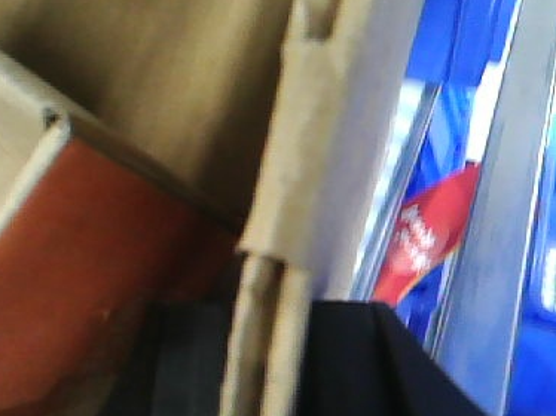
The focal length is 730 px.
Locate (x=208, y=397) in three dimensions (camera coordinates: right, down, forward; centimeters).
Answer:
(-0.8, 2.2, 8.8)

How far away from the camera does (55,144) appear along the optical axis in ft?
0.391

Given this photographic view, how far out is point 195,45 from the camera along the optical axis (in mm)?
289

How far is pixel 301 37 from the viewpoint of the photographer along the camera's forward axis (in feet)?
0.283

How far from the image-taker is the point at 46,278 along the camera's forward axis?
129 mm

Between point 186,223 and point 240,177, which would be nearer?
point 186,223

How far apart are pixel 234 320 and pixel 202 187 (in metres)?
0.177

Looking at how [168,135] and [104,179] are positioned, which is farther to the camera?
[168,135]

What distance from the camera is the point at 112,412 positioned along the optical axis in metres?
0.087

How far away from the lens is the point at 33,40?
303mm

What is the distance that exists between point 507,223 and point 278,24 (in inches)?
9.62

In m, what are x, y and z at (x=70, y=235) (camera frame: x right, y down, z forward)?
(-0.037, 0.005, 0.130)

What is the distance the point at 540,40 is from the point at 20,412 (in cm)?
50.1

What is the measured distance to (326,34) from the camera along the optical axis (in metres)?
0.087

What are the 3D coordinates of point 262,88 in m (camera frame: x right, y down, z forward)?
(-0.006, -0.046, 0.279)

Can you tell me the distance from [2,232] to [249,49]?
0.185m

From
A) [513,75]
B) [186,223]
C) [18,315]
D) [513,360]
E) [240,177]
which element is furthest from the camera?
[513,75]

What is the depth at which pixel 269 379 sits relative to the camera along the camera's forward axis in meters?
0.084

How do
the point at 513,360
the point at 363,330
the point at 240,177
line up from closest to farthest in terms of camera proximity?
the point at 363,330
the point at 240,177
the point at 513,360

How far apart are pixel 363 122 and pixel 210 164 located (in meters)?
0.163

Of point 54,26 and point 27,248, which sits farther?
point 54,26

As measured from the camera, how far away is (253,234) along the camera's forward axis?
85mm

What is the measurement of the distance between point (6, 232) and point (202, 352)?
4.3 cm
